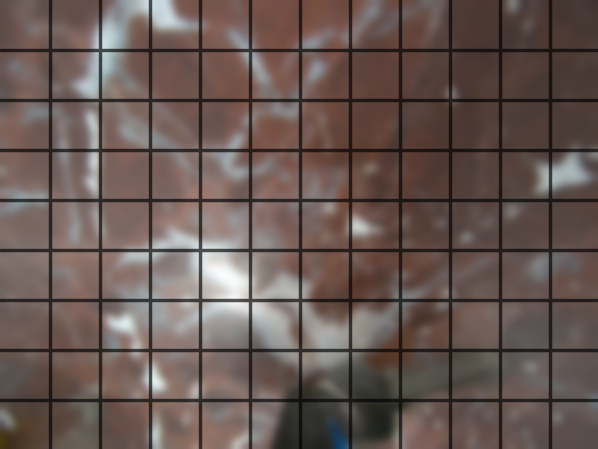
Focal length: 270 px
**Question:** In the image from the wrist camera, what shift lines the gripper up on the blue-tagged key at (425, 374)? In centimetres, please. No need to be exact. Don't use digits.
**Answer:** four centimetres to the right, one centimetre up

